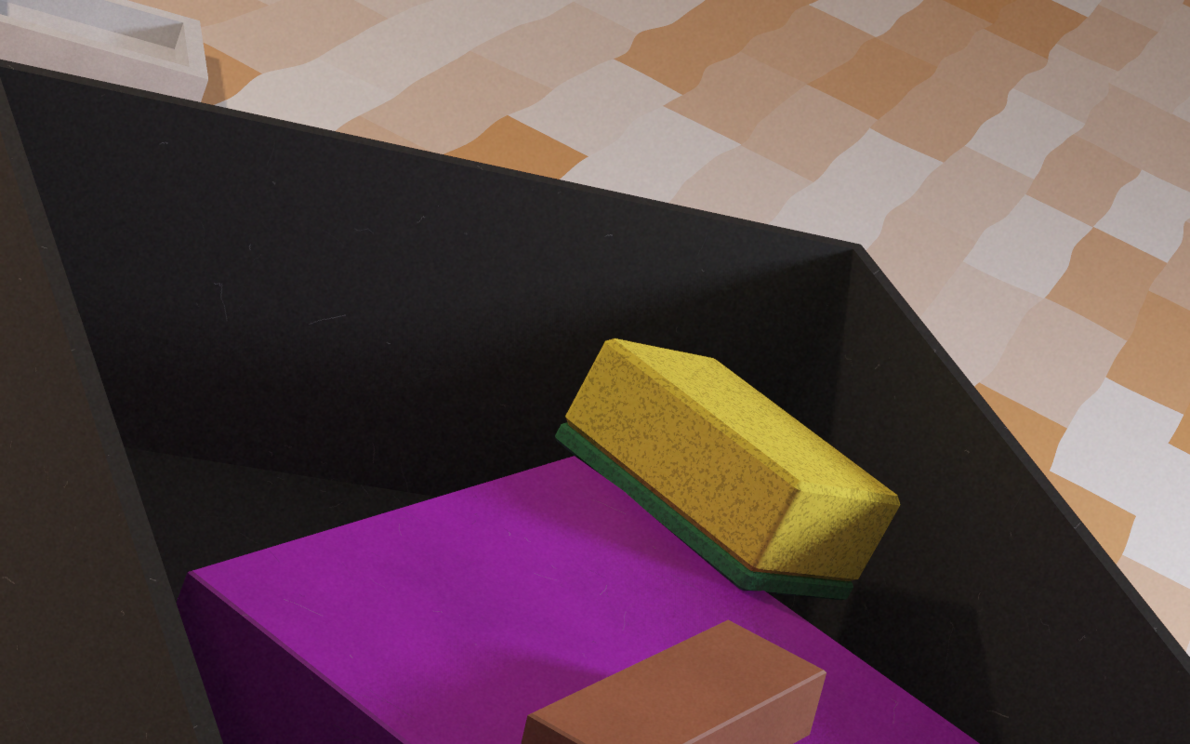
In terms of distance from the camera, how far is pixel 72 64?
1.163 m

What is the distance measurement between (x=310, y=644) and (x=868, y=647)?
9.83 inches

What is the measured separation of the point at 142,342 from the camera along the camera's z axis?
35.46 inches

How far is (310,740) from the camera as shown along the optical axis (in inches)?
28.28

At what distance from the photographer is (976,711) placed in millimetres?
861

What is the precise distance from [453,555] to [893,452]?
19.0 centimetres

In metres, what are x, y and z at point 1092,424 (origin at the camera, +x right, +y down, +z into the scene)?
(0.211, 0.022, 1.245)

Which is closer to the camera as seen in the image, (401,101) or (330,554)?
(330,554)

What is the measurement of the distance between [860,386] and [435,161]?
15.8cm

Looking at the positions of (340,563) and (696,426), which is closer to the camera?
(340,563)

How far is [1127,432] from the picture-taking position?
1251mm

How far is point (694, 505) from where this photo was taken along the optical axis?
84.4 cm

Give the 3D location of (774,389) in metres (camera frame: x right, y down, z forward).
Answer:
(0.060, 0.006, 0.986)

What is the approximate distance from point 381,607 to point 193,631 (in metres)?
0.049

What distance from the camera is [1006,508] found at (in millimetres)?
864

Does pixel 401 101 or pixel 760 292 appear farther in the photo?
pixel 401 101

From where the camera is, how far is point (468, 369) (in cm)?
94.3
